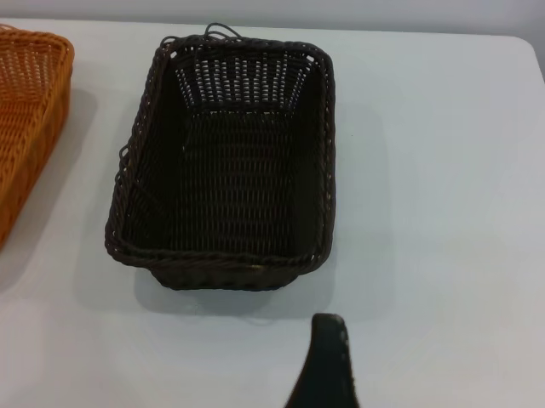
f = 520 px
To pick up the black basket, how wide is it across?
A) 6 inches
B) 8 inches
B
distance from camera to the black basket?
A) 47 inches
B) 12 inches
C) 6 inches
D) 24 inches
D
